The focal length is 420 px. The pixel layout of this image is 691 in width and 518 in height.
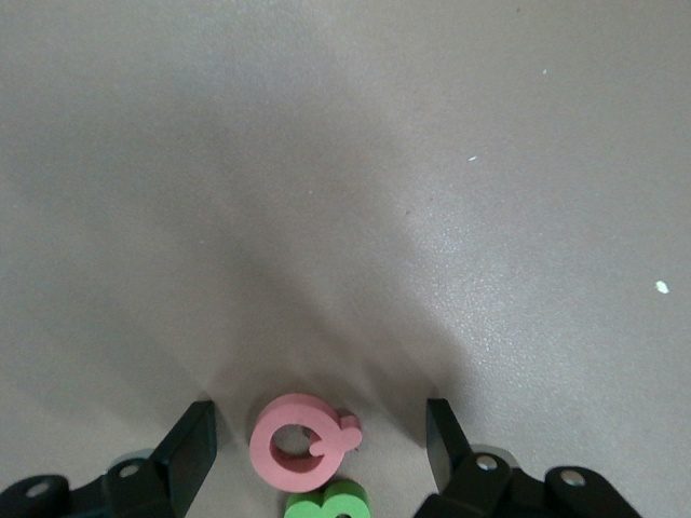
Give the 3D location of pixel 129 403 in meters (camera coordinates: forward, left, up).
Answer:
(0.146, 0.077, -0.050)

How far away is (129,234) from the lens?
139mm

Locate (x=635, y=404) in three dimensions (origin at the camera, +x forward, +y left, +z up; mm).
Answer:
(148, -103, -52)

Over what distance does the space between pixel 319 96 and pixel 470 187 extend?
0.188 ft

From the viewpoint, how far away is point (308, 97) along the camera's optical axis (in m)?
0.134

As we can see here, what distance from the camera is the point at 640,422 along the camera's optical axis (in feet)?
0.490

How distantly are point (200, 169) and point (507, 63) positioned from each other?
10.5 centimetres

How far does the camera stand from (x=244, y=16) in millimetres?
130

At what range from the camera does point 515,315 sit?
144mm

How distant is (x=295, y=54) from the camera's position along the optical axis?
0.132 meters

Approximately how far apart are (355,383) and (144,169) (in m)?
0.101

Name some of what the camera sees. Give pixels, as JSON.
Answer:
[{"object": "green letter", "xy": [329, 504]}]

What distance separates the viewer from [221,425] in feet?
0.484

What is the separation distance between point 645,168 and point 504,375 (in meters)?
0.084

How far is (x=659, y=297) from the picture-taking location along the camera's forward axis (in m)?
0.144
